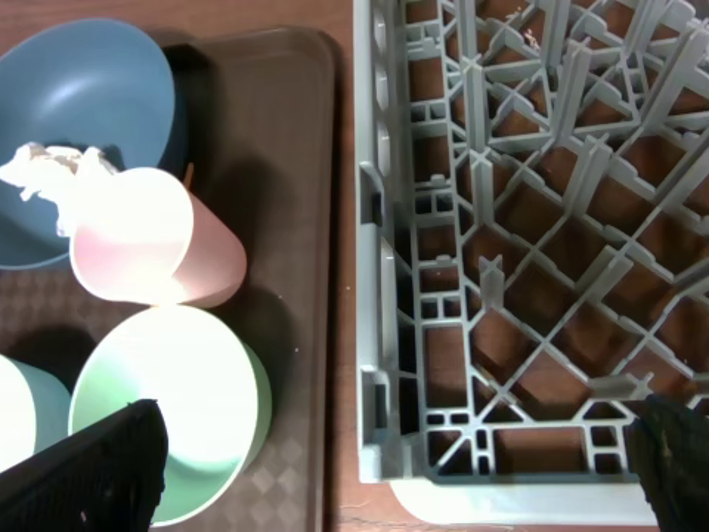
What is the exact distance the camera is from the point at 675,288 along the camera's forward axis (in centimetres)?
25.0

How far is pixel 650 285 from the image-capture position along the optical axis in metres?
0.27

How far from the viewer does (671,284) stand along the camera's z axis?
252 millimetres

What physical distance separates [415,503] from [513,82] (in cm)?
26.6

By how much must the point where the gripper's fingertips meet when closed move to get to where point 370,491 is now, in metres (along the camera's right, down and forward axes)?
(0.002, 0.098, 0.187)

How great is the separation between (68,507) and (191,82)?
39.1 cm

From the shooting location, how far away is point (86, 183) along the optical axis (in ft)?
1.21

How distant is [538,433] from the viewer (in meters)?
0.26

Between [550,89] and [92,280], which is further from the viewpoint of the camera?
[550,89]

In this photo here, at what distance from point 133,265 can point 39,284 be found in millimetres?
148

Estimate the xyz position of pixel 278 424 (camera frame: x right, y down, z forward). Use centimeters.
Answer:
(-4.7, 10.0, 30.6)

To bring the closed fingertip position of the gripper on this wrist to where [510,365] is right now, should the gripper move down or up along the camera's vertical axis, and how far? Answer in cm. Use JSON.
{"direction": "down", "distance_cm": 2.4}

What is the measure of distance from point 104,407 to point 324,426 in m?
0.14

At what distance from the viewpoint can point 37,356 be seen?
37.1 cm

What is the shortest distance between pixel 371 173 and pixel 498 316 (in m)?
0.12

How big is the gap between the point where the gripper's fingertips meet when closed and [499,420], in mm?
191

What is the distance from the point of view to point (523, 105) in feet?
0.98

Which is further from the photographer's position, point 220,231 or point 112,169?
point 112,169

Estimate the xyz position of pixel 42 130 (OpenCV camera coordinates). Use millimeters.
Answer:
(-260, -113, 417)

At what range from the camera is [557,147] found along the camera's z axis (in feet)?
0.98

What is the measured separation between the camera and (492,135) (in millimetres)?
309

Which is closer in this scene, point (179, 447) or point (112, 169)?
point (179, 447)

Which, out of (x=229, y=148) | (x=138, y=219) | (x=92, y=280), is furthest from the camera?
(x=229, y=148)

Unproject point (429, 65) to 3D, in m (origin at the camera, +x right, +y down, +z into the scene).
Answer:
(0.054, -0.143, 0.337)

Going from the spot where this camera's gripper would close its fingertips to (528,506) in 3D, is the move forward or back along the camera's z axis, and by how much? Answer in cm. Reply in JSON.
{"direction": "forward", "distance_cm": 13.6}

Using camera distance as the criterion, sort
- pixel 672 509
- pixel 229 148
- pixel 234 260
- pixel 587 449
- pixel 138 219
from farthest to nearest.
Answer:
pixel 229 148 > pixel 234 260 > pixel 138 219 > pixel 587 449 > pixel 672 509

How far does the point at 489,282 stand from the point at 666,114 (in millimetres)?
158
